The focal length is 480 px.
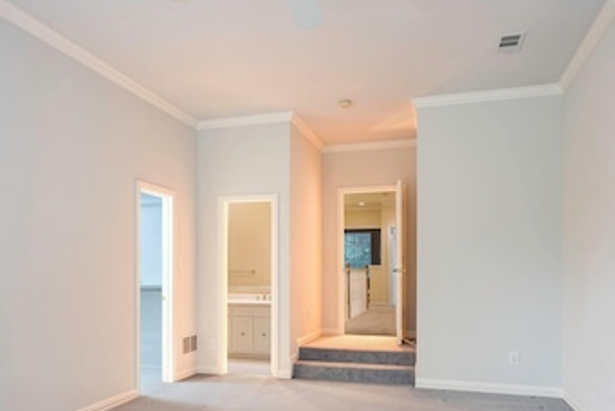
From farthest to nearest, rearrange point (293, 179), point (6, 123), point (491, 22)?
point (293, 179)
point (491, 22)
point (6, 123)

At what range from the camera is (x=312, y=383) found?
5022 millimetres

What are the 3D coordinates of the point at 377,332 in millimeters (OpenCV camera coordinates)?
(1008, 1893, 6976)

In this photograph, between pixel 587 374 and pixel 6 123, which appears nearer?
pixel 6 123

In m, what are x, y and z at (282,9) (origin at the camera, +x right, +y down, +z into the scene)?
(-0.19, -1.27, 3.40)

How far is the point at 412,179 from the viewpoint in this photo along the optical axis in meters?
6.83

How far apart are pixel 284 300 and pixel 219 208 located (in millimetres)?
1318

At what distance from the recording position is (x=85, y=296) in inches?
148

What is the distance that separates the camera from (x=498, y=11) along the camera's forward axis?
361 centimetres

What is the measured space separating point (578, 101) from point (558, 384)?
2.56 metres

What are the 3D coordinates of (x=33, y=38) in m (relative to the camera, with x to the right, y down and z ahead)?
(-1.96, -1.17, 3.48)

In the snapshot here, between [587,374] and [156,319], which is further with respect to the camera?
[156,319]

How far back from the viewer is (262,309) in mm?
6206

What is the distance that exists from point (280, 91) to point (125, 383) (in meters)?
3.14

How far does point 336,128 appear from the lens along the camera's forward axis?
6.24 m

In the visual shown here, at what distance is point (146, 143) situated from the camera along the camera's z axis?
4.80 meters

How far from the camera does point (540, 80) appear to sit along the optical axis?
190 inches

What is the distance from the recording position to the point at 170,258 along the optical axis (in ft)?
16.7

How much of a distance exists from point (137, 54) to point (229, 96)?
115cm

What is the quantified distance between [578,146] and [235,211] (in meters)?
4.56

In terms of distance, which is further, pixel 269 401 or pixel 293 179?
pixel 293 179

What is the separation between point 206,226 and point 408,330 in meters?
3.05

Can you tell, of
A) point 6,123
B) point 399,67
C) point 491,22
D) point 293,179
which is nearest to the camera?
point 6,123
